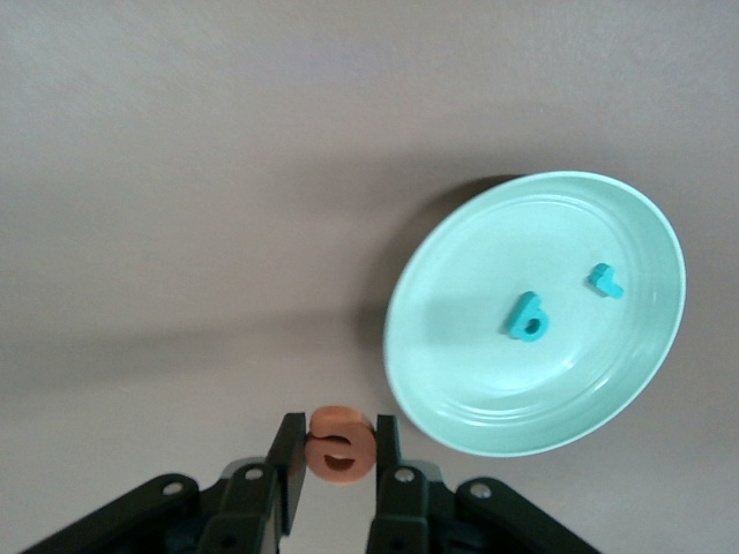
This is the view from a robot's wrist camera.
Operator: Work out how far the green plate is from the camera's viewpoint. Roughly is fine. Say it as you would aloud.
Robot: Thirty-two centimetres.
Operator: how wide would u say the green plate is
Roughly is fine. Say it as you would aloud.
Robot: Twenty centimetres.
